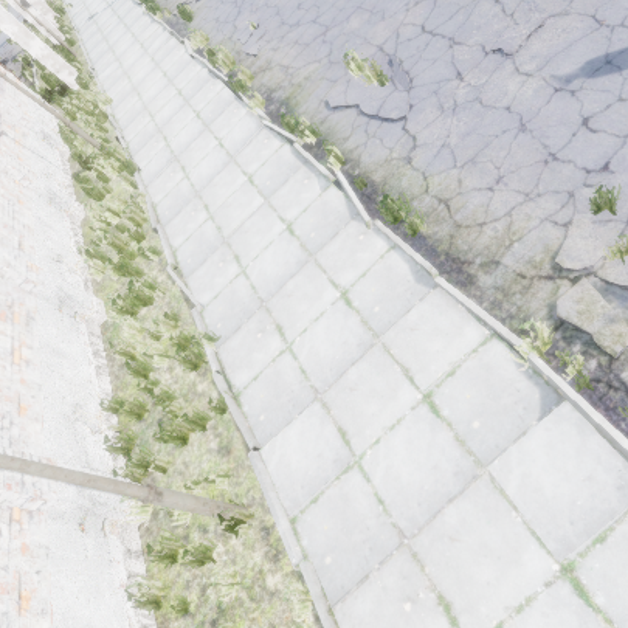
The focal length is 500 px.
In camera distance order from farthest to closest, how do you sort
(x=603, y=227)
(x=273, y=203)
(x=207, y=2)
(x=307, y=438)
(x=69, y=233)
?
(x=207, y=2) → (x=69, y=233) → (x=273, y=203) → (x=307, y=438) → (x=603, y=227)

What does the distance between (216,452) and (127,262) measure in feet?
17.3

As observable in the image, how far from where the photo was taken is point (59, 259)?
10939 millimetres

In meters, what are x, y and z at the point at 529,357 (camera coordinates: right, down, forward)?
(2.06, 0.41, 4.50)

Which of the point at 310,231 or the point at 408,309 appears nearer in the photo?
the point at 408,309

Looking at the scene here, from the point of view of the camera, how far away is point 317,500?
5382 millimetres

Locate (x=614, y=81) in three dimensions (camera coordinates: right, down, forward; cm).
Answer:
(363, -280, 553)

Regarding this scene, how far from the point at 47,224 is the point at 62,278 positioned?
209cm

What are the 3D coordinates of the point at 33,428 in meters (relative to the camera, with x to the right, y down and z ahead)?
(-3.51, 1.46, 6.86)

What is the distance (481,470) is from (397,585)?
128cm

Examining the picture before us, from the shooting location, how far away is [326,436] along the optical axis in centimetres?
567

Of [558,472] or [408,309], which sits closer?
[558,472]

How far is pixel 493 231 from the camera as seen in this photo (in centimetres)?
559

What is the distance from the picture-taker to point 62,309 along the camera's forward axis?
9562mm

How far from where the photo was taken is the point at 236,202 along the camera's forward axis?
9.30m

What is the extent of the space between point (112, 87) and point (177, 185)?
897 centimetres

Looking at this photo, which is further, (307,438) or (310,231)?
(310,231)

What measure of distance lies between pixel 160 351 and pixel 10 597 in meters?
3.76

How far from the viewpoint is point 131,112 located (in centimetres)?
1526

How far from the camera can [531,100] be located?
619cm

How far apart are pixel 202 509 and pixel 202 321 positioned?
338 centimetres

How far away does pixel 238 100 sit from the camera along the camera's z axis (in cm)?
1143

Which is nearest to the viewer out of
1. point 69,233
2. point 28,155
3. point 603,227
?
point 603,227
